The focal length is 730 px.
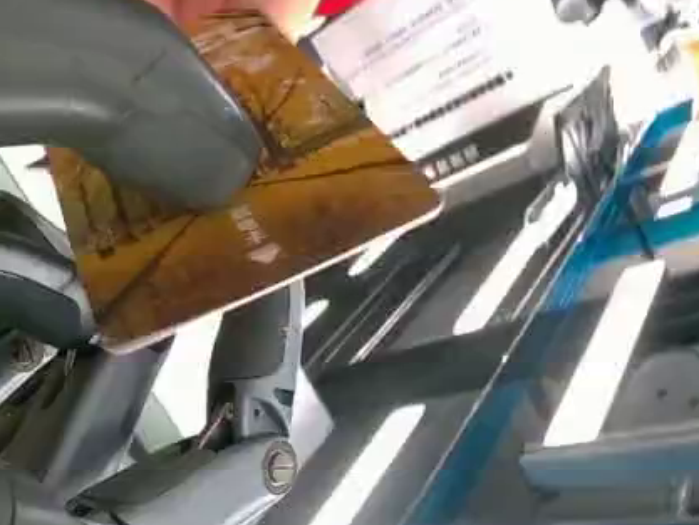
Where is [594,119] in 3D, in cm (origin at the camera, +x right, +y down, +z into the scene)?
(164.5, -96.7, 537.9)

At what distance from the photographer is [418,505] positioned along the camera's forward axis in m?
2.69

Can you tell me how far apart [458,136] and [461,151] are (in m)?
0.15

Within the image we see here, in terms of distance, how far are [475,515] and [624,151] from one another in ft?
11.87

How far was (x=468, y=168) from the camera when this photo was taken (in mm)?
7168

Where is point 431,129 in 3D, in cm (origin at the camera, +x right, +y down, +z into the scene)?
(72.6, -122.2, 707.3)

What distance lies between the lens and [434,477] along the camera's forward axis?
2.82 metres

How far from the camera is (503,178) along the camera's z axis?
23.233 feet

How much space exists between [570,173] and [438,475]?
2.67 m

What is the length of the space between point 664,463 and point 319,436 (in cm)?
217.1

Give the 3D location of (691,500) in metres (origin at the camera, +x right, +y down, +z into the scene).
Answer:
(1.093, 0.777, 2.486)

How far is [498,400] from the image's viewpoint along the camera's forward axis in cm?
335.8

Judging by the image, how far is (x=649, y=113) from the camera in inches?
251.31

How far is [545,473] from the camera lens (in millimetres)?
2722

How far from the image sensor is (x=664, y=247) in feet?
14.71

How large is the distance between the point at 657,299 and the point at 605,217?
115.0 cm

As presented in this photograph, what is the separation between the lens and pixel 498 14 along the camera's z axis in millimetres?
6322

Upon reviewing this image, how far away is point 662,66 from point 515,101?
1114 millimetres
